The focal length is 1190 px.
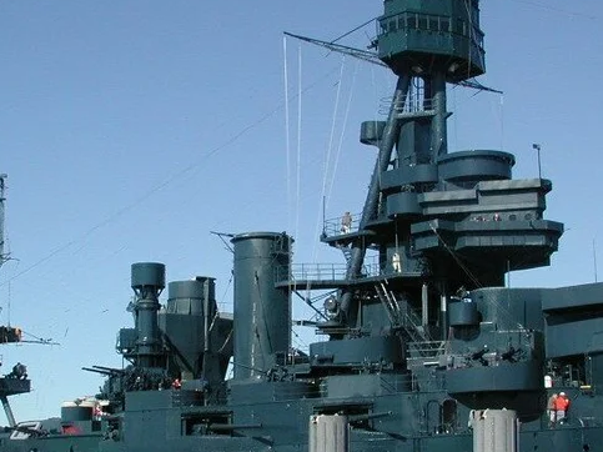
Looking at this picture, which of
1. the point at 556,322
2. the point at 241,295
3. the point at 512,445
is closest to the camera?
the point at 512,445

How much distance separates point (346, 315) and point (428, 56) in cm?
762

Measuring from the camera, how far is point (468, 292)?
30096 mm

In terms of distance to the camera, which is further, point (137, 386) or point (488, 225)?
point (137, 386)

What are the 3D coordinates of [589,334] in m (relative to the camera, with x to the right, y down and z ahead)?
(6.20, 2.33, 25.99)

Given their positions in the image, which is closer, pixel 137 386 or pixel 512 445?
pixel 512 445

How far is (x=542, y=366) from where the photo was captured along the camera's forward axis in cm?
2692

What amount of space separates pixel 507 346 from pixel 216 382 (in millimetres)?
14747

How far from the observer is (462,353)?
27.5 meters

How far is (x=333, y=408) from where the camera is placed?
29.5m

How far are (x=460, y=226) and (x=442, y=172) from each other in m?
1.98

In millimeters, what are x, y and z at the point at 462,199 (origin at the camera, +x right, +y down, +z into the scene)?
(3966, -658, 29715)

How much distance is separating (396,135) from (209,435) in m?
9.98

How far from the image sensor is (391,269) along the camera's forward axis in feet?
104

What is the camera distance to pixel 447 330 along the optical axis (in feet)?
99.2

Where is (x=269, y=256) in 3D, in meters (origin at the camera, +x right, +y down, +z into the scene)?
(-0.96, 0.90, 35.05)

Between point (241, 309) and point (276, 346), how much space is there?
1581 mm

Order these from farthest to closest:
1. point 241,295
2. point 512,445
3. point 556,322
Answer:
point 241,295 > point 556,322 > point 512,445

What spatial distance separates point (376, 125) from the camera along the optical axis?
1395 inches

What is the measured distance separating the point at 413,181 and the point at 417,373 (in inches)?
215

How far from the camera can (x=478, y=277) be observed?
102 ft

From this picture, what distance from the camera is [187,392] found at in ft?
106

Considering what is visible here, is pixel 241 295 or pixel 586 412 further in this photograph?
pixel 241 295
